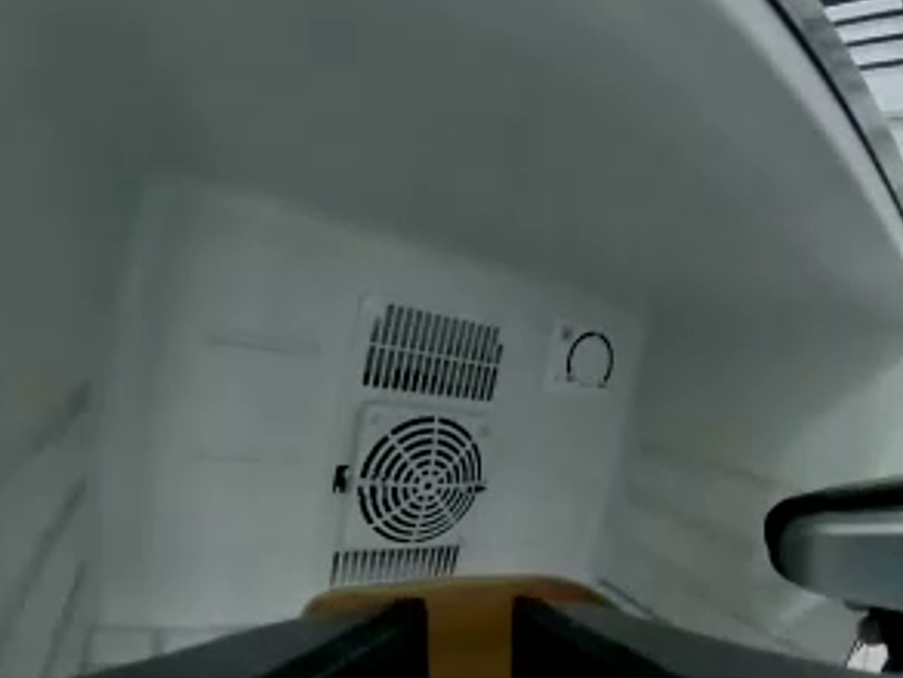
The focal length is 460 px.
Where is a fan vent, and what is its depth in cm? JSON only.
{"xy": [433, 355], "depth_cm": 27.2}
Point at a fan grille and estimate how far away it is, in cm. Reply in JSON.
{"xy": [426, 469], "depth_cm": 26.5}
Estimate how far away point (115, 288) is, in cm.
17.5
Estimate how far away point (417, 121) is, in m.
0.117
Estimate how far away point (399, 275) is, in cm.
25.2
